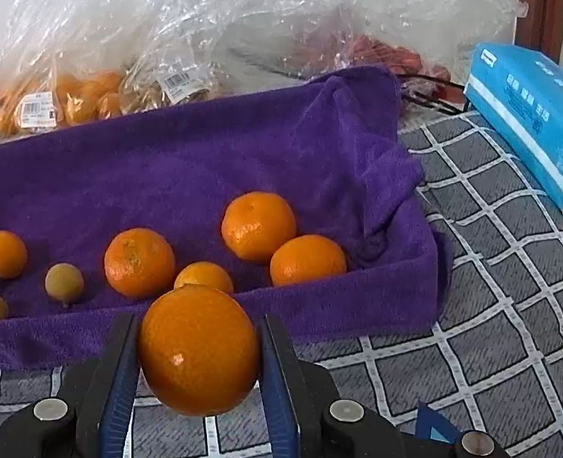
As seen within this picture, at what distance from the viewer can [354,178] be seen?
30.5 centimetres

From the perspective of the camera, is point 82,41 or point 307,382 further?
point 82,41

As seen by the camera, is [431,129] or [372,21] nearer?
[431,129]

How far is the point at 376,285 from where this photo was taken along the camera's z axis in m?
0.215

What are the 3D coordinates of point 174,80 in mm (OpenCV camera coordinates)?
(-92, -133, 372)

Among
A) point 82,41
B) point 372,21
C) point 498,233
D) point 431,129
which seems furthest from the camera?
point 372,21

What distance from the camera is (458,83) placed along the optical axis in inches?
15.87

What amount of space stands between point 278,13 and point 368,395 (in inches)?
11.66

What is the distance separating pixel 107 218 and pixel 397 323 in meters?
0.209

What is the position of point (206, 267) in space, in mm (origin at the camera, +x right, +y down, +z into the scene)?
(-38, 20, 226)

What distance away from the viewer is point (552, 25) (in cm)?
48.3

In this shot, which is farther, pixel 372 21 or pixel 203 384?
pixel 372 21

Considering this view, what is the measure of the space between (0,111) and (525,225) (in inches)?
19.92

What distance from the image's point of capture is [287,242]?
0.230 m

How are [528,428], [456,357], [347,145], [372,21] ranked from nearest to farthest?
[528,428], [456,357], [347,145], [372,21]

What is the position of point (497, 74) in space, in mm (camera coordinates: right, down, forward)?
(183, -122, 319)

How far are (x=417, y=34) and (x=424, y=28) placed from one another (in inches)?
0.47

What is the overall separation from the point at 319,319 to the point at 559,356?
140mm

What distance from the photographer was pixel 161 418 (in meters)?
0.198

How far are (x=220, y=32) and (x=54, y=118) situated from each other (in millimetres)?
189

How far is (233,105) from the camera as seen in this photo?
35.3 cm

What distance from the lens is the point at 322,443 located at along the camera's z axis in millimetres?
73

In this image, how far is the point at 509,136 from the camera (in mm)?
322
